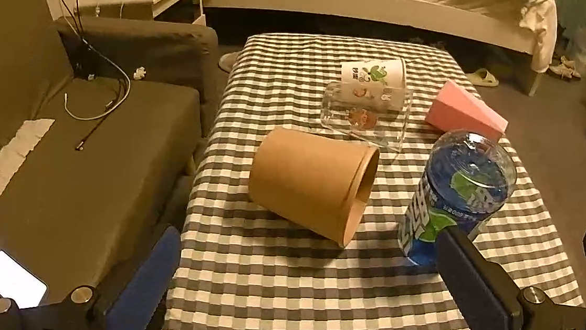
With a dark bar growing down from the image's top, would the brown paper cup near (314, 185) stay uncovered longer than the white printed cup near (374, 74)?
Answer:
Yes.
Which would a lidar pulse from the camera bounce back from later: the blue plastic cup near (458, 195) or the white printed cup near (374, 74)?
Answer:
The white printed cup.
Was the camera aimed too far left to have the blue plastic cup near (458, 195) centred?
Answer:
Yes.
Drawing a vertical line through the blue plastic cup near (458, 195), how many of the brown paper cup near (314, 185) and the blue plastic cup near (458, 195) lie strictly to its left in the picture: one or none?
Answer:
One.
